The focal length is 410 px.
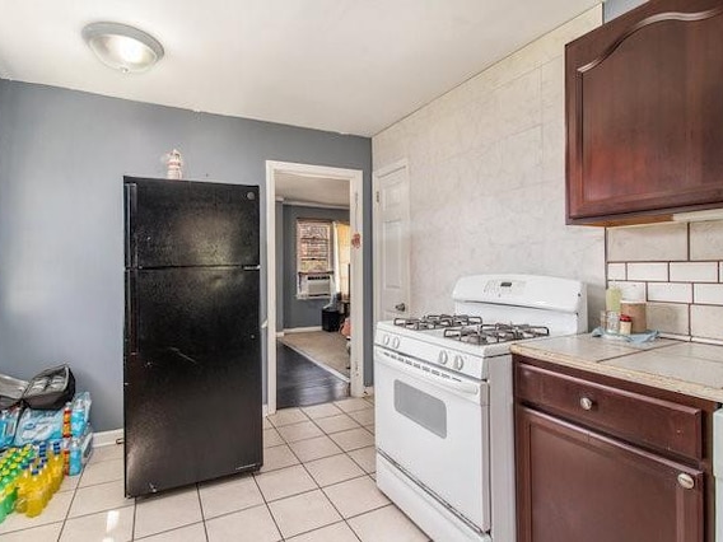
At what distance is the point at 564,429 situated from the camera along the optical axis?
1389mm

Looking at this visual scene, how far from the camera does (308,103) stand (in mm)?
2948

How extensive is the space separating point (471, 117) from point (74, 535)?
306 centimetres

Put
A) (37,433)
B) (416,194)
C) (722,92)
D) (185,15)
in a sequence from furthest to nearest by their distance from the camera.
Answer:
(416,194)
(37,433)
(185,15)
(722,92)

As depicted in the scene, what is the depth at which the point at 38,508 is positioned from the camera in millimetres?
1924

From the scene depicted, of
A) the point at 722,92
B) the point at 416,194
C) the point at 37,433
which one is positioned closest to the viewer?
the point at 722,92

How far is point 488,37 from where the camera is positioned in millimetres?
2157

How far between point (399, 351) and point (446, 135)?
5.44 feet

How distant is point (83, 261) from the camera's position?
2.68 metres

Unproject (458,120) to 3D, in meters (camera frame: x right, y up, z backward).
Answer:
(0.65, 1.00, -2.72)

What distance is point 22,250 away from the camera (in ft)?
8.29

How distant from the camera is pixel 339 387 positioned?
3995mm

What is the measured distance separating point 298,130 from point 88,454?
2800mm

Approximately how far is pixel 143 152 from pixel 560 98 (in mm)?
2674

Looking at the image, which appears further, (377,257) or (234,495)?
(377,257)

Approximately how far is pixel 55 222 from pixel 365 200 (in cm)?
236

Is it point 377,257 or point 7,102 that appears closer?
point 7,102

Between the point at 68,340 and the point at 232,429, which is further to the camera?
the point at 68,340

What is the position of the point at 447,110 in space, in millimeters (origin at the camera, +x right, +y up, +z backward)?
(592, 1113, -2823)

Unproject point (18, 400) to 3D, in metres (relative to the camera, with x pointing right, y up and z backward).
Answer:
(-1.96, -0.74, -2.25)

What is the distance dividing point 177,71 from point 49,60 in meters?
0.69

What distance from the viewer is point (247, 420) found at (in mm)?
2250

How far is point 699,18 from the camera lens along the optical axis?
1.31 metres
